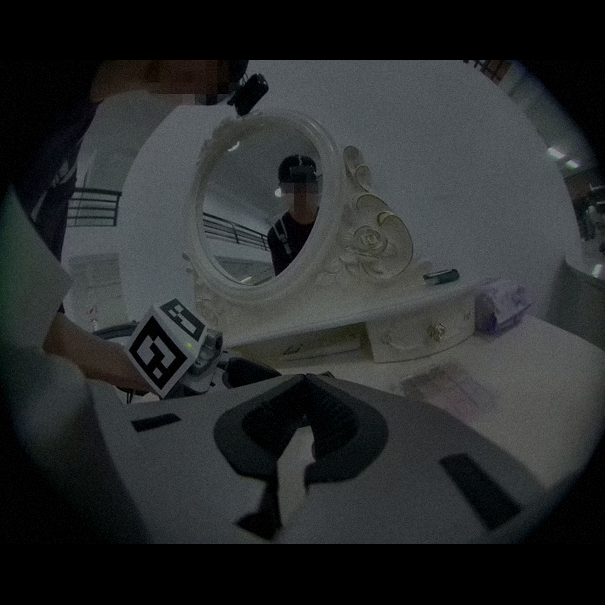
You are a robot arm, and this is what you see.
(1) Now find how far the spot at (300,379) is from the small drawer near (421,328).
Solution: ~16.6 centimetres
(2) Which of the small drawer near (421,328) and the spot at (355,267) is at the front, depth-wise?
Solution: the small drawer near (421,328)
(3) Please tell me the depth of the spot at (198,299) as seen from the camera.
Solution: ~43.9 centimetres
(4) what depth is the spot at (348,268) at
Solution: ~28.5 centimetres
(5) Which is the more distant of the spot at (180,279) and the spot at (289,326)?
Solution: the spot at (180,279)
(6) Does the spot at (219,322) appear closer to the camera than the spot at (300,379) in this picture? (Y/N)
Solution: N
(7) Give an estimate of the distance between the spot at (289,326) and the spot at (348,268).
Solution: ~16.9 centimetres
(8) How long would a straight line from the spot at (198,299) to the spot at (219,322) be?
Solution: ~12.8 centimetres
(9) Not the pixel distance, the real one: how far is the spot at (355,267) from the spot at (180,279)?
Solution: ~69.9 centimetres
